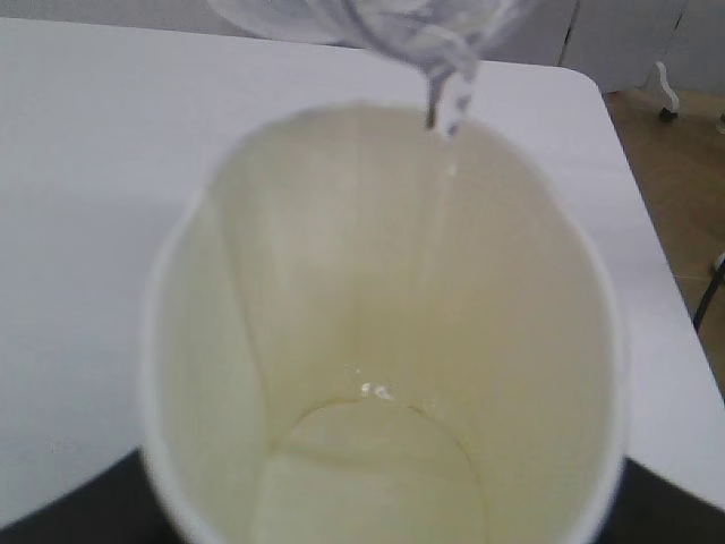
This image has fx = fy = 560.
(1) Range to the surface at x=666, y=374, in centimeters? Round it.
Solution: Its depth is about 24 cm.
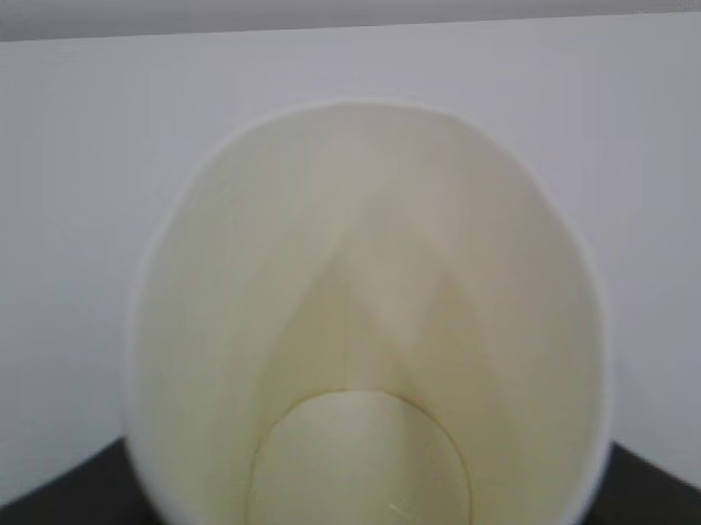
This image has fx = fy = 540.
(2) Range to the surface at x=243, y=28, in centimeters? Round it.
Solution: Its depth is about 35 cm.
